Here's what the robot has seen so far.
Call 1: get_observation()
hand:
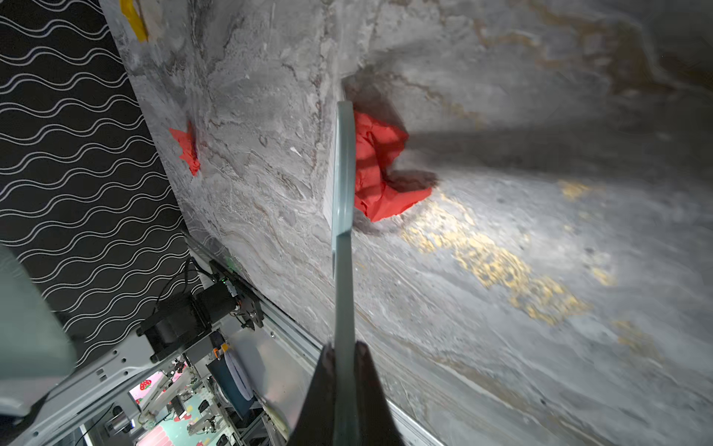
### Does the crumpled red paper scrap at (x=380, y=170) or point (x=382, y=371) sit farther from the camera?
It would be point (x=382, y=371).

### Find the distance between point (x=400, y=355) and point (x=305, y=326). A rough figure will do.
approx 169 millimeters

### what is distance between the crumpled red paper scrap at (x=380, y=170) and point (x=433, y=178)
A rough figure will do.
I get 32 millimeters.

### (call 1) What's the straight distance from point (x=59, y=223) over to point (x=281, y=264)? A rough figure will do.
It comes to 548 millimeters.

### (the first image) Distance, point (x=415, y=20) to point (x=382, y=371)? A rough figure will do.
Approximately 276 millimeters.

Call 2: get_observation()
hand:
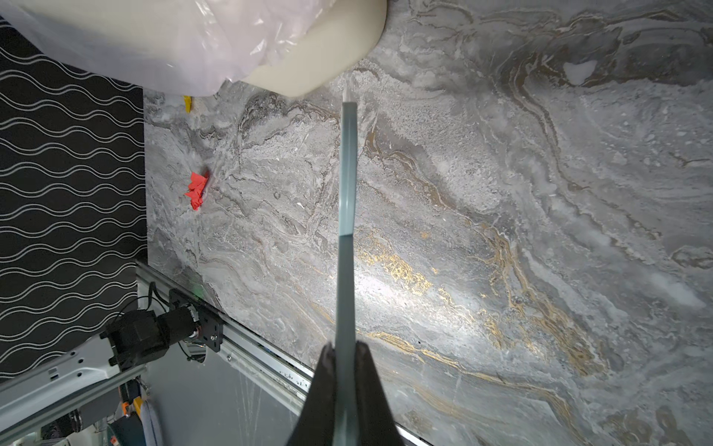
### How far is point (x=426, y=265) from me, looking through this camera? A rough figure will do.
291 millimeters.

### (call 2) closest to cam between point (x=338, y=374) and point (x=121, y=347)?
It looks like point (x=338, y=374) is nearer.

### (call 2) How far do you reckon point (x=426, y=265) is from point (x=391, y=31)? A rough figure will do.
That's roughly 257 millimeters.

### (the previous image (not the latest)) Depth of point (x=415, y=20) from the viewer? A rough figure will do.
Maybe 122 millimeters.

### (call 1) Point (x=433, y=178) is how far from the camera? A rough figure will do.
145 millimeters.

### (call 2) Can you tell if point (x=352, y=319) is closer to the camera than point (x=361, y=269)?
Yes

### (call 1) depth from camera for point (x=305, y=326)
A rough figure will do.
Somewhere near 356 millimeters.

